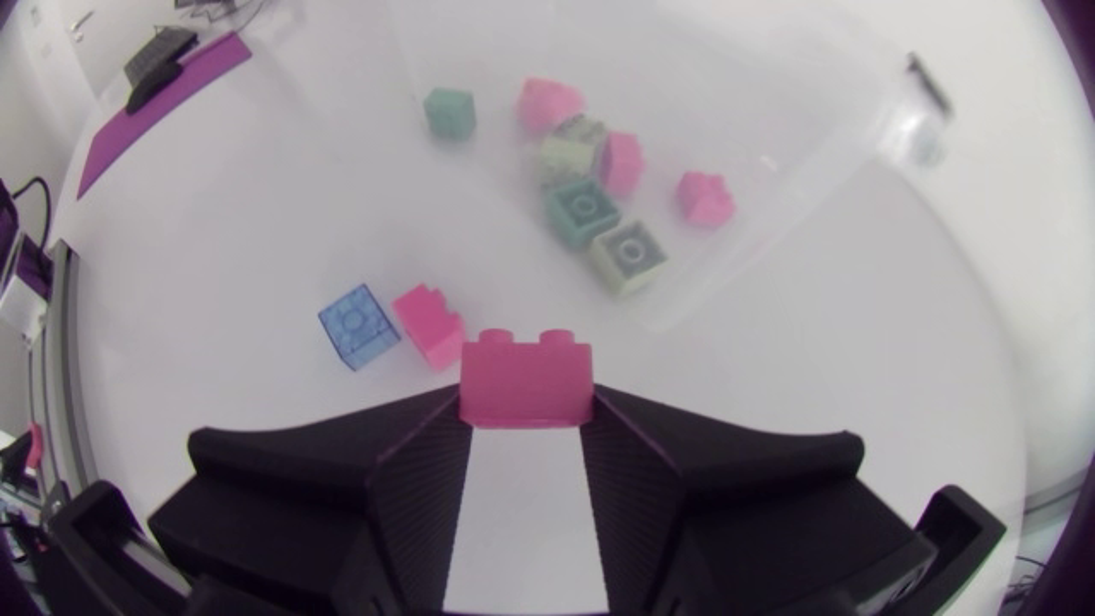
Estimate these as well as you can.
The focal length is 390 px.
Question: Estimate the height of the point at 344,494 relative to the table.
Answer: 14.3cm.

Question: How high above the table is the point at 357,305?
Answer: 1.8cm.

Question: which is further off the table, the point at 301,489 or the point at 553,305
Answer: The point at 301,489.

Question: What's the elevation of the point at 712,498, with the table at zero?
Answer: 14.5cm.

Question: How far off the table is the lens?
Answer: 18.8cm.

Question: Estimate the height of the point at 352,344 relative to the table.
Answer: 1.8cm.

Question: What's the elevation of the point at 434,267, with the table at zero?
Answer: 0.0cm.

